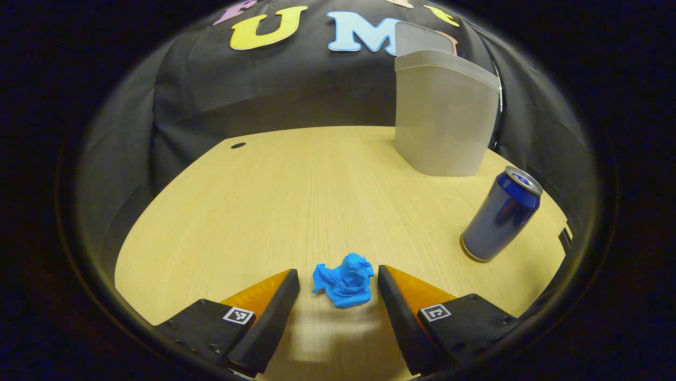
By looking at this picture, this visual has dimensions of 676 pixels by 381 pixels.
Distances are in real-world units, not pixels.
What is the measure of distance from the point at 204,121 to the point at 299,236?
78.9 centimetres

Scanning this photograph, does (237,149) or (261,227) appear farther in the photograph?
(237,149)

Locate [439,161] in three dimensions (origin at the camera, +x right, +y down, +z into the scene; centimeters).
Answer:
(20.8, -6.8, 30.7)

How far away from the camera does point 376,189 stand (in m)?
0.289

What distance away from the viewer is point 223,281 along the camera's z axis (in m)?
0.137

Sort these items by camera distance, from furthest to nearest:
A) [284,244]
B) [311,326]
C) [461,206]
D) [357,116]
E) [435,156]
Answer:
1. [357,116]
2. [435,156]
3. [461,206]
4. [284,244]
5. [311,326]

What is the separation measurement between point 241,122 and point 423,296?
82.1 centimetres

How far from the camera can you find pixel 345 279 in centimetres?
12.7

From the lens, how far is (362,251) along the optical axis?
183mm

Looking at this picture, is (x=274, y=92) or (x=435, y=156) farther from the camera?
(x=274, y=92)

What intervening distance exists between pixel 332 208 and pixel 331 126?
1.818ft

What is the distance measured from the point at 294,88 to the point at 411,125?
1.589ft

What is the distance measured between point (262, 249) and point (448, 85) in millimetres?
412

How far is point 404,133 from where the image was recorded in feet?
1.278

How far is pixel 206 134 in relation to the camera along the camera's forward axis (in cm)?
59.5

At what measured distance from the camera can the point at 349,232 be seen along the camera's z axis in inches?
8.20

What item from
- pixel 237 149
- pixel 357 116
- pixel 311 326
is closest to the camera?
pixel 311 326

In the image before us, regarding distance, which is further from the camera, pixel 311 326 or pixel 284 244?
pixel 284 244

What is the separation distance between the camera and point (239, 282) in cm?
14.0

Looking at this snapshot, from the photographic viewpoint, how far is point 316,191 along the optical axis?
286mm

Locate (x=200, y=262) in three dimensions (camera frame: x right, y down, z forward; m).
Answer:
(-0.180, 0.104, 0.153)

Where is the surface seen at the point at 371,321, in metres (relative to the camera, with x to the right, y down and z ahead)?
(0.030, 0.130, 0.108)

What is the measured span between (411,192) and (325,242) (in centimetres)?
18.2
